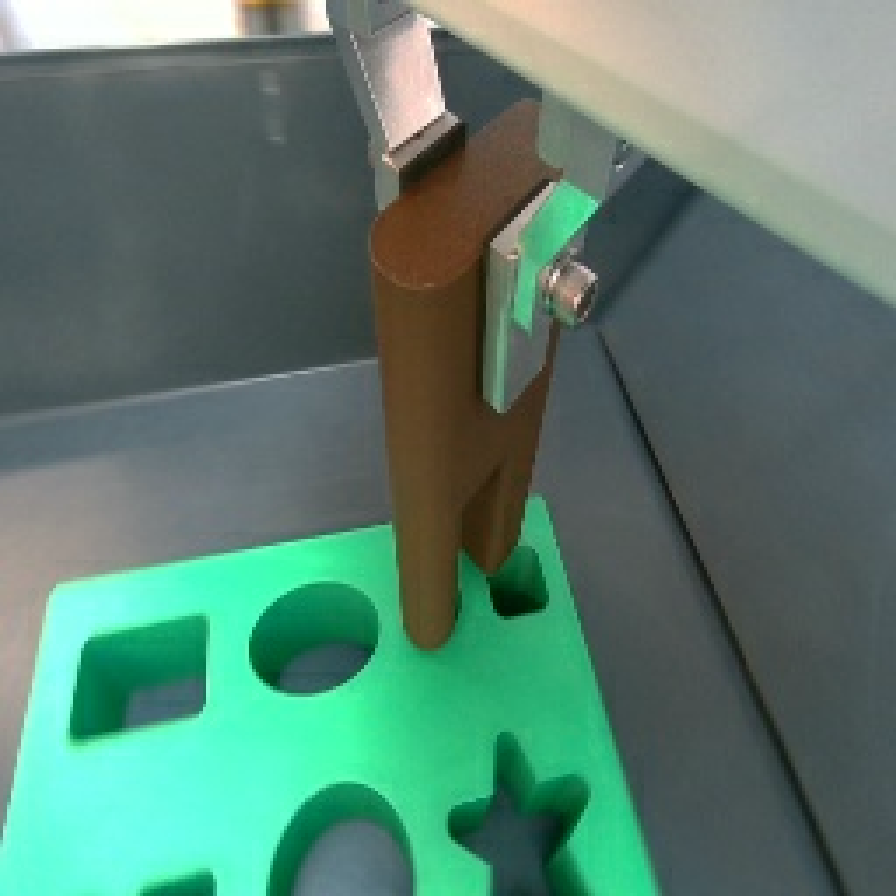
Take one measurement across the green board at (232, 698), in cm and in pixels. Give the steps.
Real size ≈ 23.5 cm
Edges: (33, 698), (600, 698)
Size in the image = 600 - 33 = 567 px
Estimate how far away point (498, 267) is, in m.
0.120
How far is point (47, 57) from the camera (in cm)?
27.2
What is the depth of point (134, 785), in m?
0.208
